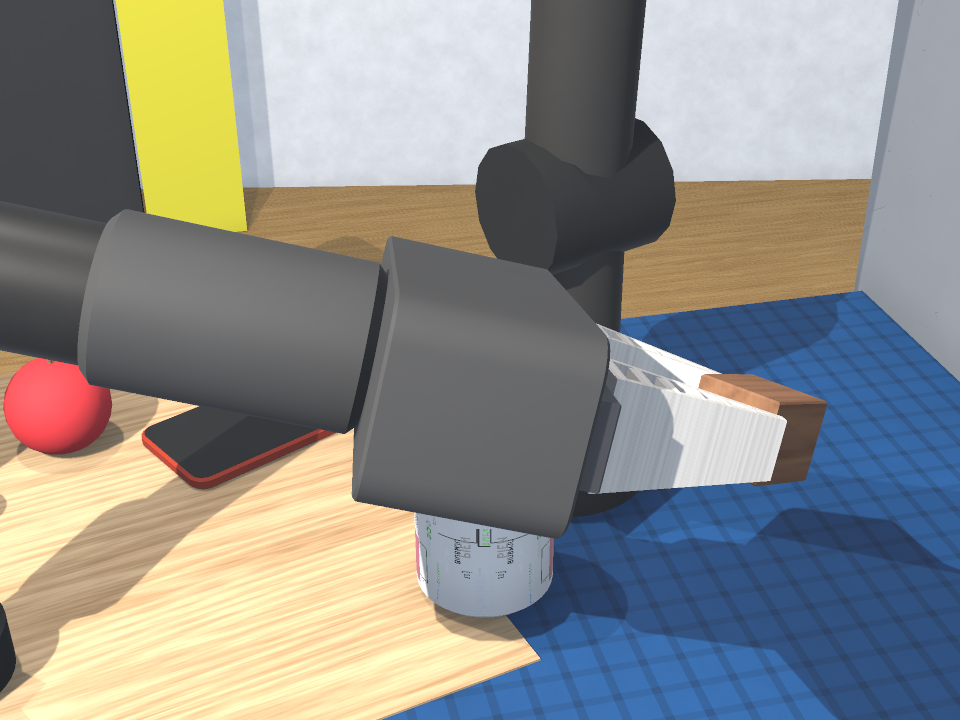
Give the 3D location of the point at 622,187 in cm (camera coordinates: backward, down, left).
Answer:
(-67.2, -8.9, -7.3)

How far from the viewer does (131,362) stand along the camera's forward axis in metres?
0.340

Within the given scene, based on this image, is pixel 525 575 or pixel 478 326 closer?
pixel 478 326

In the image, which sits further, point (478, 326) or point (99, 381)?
point (99, 381)

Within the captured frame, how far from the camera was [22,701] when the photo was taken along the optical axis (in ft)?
2.060

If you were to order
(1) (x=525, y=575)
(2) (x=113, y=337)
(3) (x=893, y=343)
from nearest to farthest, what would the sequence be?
1. (2) (x=113, y=337)
2. (1) (x=525, y=575)
3. (3) (x=893, y=343)

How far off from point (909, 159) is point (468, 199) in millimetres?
2273

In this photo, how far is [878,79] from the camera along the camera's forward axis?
3114 millimetres

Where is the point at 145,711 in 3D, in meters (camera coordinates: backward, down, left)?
(-0.622, 0.168, 0.160)

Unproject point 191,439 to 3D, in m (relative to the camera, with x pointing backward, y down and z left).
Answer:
(-0.810, 0.049, 0.179)

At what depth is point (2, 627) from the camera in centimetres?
62.7

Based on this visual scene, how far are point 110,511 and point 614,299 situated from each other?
317mm

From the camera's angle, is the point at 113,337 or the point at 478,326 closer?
the point at 478,326

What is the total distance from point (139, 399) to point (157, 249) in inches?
21.60

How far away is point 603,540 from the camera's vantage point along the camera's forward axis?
73.5cm

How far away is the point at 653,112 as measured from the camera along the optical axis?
3.144 m

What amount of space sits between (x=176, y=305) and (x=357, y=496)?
0.234 feet

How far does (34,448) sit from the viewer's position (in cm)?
79.2

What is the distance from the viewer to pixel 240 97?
310.5 centimetres

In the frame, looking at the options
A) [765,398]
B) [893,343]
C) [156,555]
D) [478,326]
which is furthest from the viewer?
[893,343]

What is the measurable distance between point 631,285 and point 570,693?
2153 mm

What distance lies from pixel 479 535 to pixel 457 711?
0.085 metres

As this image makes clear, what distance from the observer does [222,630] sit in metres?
0.671
